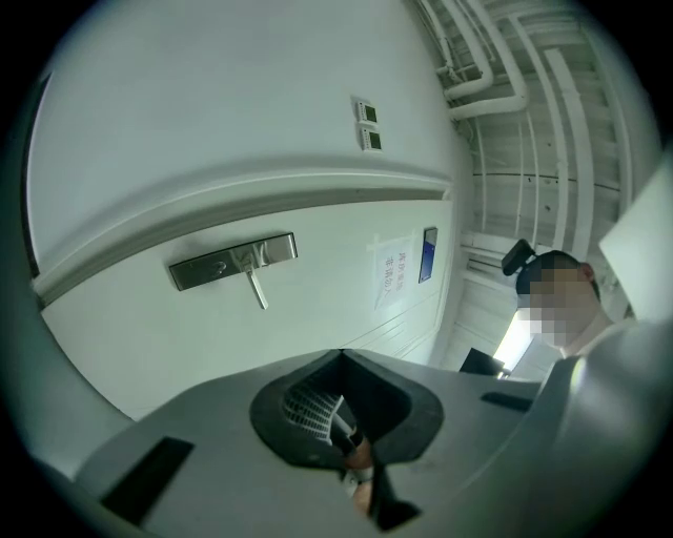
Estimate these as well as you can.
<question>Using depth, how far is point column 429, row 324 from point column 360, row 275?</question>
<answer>30.5 in</answer>
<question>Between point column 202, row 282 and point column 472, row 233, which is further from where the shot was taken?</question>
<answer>point column 472, row 233</answer>
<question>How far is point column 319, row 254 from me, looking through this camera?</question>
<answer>19.6 in</answer>
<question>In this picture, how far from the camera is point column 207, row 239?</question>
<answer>12.8 in</answer>
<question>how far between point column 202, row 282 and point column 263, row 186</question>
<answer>12.1 in</answer>
